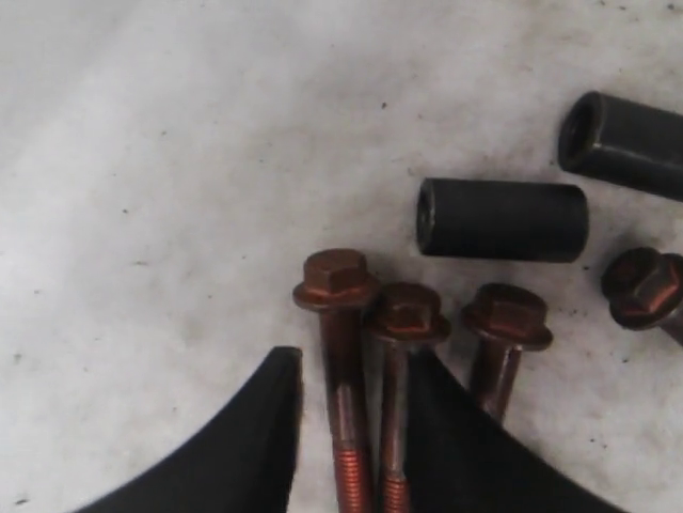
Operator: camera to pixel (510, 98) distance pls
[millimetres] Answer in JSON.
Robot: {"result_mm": 120}
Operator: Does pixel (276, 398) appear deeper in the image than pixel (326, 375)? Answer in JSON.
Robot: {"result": false}
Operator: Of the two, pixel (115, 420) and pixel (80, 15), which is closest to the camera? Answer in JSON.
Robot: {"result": "pixel (80, 15)"}
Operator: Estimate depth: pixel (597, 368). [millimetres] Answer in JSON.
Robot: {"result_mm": 133}
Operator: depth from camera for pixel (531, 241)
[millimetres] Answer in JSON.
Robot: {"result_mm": 111}
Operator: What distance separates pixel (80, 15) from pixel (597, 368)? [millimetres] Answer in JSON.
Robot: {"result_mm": 146}
